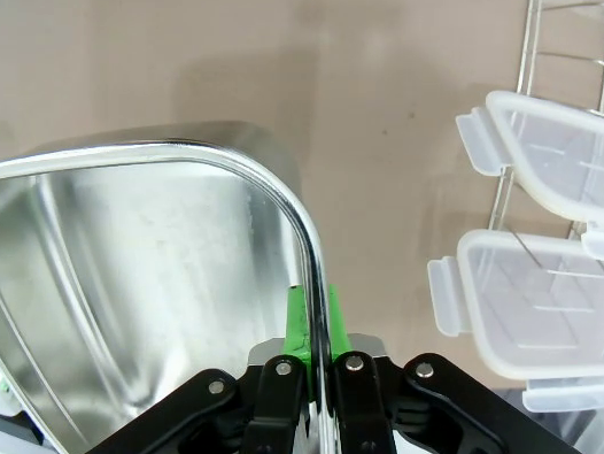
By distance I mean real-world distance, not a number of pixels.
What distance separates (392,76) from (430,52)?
38mm

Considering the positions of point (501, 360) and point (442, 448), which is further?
point (501, 360)

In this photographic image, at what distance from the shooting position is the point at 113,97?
33.8 centimetres

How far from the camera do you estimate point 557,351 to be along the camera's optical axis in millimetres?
245

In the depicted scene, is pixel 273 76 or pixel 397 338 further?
pixel 397 338

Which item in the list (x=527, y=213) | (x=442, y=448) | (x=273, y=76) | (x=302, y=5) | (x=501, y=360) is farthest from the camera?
(x=527, y=213)

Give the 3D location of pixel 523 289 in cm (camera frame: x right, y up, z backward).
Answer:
(17.3, -4.9, -29.4)

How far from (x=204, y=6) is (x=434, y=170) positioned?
23.8 centimetres

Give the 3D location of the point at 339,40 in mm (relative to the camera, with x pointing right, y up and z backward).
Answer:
(29, 148, -308)

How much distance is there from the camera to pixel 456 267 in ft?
0.97

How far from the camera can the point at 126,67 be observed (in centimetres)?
32.7

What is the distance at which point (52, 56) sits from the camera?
0.32 meters

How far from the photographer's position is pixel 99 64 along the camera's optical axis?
1.070 feet

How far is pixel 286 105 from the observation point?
13.08 inches

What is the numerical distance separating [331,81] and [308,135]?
0.160ft

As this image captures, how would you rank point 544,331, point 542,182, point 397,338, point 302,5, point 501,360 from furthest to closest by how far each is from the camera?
point 397,338 → point 302,5 → point 544,331 → point 501,360 → point 542,182

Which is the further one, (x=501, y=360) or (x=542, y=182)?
(x=501, y=360)

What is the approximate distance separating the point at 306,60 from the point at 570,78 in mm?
234

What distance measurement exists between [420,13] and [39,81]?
35.5 centimetres

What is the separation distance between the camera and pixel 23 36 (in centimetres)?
31.6

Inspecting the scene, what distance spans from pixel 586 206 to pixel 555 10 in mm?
206

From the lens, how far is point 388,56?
1.016 feet

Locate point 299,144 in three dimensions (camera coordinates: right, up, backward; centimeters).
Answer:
(-0.3, 6.9, -34.4)
